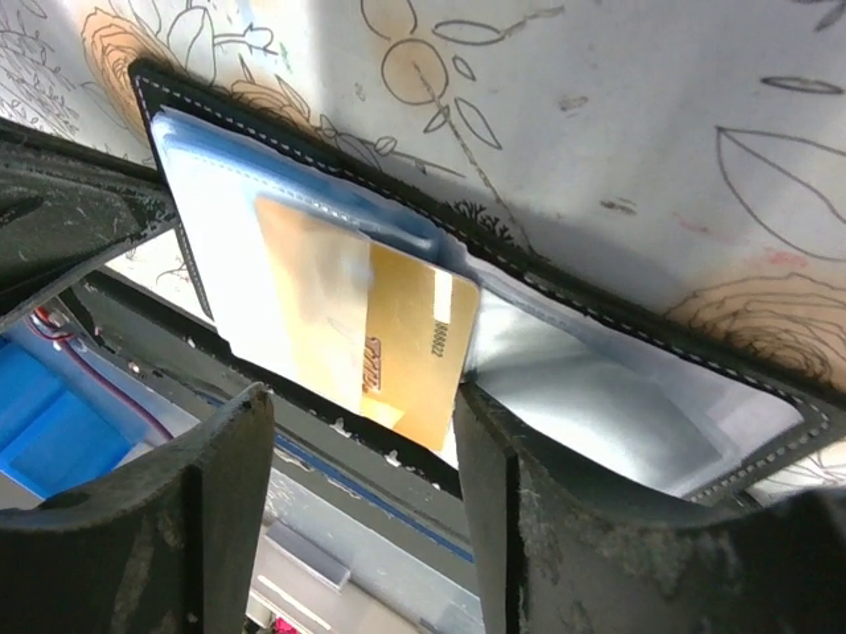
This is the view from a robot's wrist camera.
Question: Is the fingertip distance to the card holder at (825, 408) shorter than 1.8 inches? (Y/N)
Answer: N

